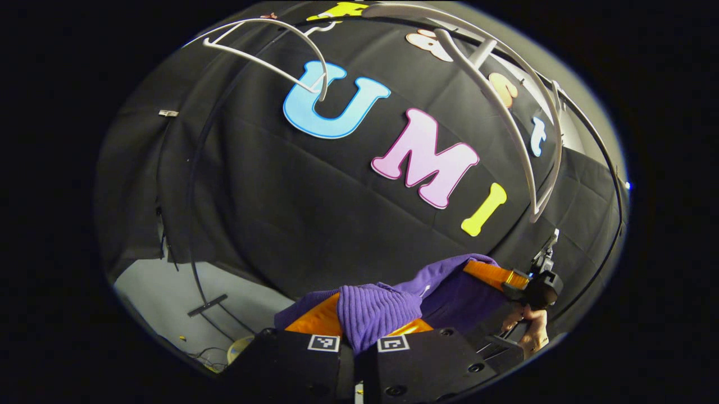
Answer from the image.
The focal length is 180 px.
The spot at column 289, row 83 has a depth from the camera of 17.7 inches.
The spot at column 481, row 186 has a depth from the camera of 23.9 inches.
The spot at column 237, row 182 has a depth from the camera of 22.2 inches.
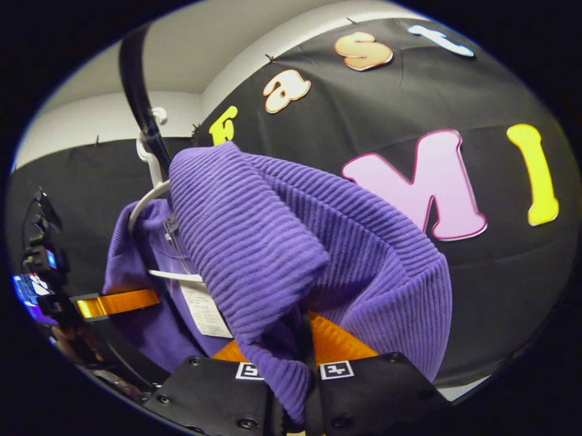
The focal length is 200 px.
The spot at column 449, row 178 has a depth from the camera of 12.6 inches.
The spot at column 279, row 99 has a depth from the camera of 24.3 inches.
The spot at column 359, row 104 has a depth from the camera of 17.3 inches.
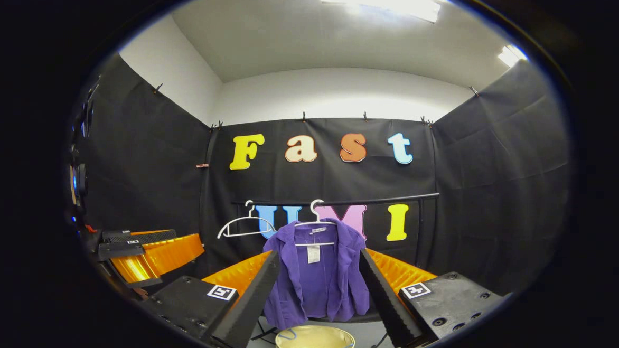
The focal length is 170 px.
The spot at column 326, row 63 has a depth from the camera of 72.1 inches.
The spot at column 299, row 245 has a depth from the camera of 22.2 inches.
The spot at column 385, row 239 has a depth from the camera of 37.7 inches.
